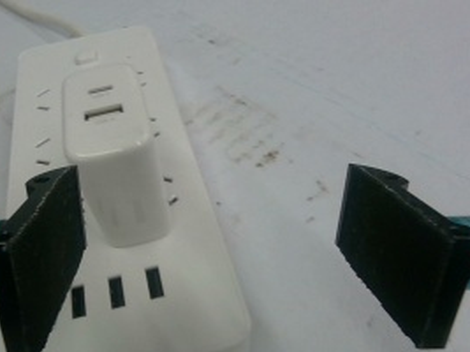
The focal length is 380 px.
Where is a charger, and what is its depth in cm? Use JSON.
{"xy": [113, 166], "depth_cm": 11.8}
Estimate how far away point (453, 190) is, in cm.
18.5
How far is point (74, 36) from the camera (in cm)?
30.5
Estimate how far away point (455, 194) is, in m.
0.18
